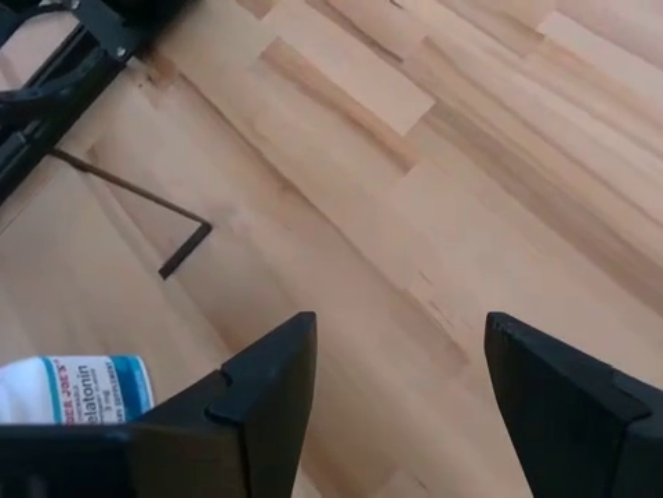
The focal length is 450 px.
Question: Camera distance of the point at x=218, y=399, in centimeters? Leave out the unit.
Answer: 6.5

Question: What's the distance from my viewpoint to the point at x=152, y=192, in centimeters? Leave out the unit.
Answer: 45.8

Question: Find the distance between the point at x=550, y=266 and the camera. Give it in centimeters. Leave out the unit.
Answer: 31.5

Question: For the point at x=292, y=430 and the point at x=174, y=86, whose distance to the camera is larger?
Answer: point at x=174, y=86

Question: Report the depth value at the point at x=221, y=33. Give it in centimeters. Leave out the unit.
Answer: 47.7

